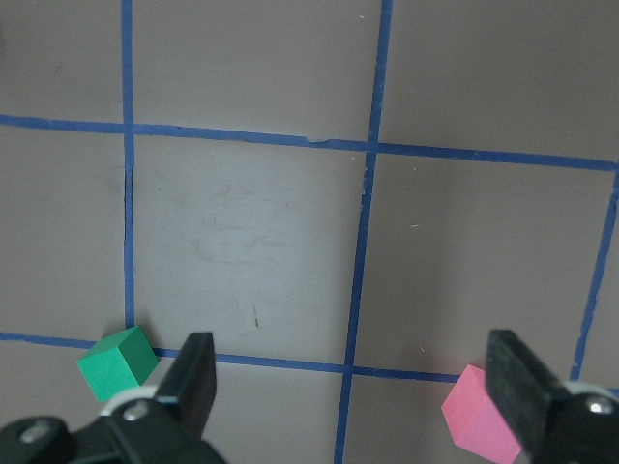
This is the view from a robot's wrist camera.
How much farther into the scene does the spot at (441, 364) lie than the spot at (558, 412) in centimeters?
about 37.1 cm
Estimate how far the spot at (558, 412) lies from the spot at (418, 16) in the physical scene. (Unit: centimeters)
about 38.1 cm
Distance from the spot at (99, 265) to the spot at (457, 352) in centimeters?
about 38.2 cm
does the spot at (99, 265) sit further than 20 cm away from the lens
yep
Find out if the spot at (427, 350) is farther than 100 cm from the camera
nope
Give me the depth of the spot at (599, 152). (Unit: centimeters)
about 42.2 cm
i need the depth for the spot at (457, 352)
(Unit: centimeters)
about 47.0 cm
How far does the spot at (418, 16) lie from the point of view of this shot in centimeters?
about 40.3 cm
